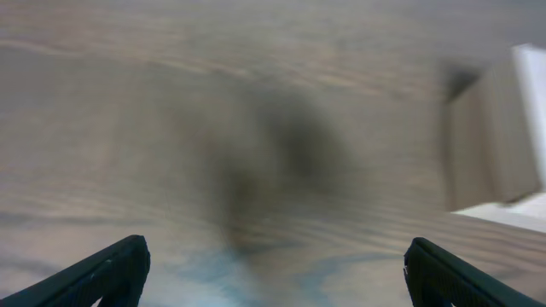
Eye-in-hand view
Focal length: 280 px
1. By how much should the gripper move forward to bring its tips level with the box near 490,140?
The axial distance from the jaws to the box near 490,140 is 158 mm.
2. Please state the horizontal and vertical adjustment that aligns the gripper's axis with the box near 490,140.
Aligning the claw with the box near 490,140 in the tool frame takes 195 mm to the right and 26 mm down.
